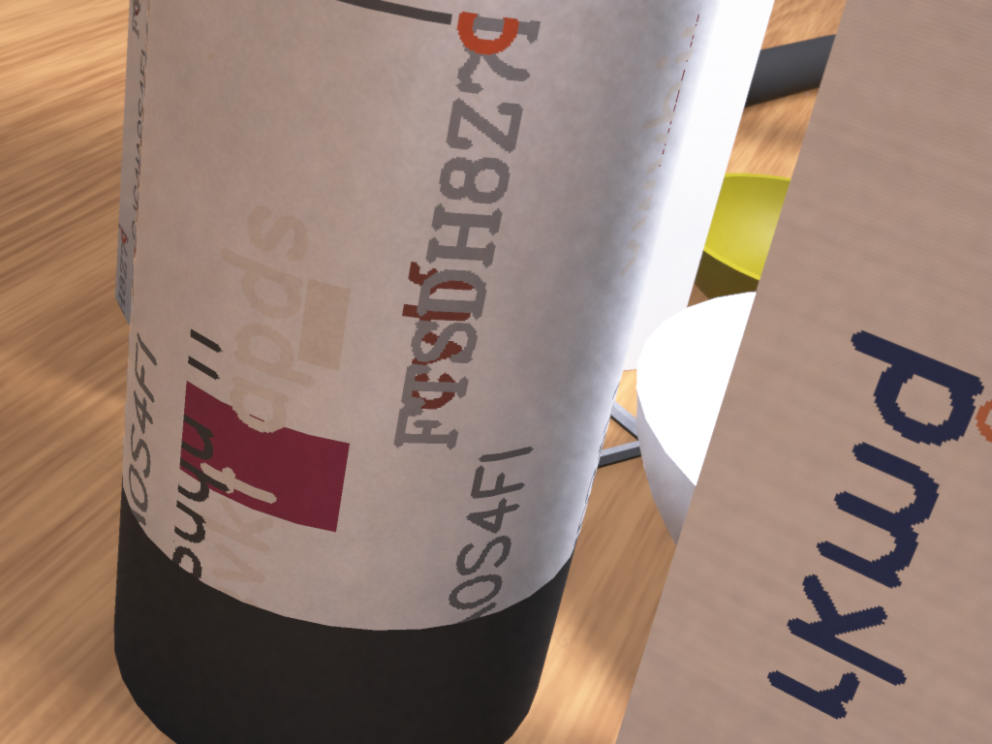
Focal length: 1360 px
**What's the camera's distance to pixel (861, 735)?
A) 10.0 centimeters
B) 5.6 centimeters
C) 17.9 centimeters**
C) 17.9 centimeters

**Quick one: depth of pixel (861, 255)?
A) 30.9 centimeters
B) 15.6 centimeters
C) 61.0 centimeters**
B) 15.6 centimeters

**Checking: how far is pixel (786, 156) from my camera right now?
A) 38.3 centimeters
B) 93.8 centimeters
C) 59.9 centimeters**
C) 59.9 centimeters

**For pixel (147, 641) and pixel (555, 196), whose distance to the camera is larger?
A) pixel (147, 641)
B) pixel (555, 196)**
A) pixel (147, 641)

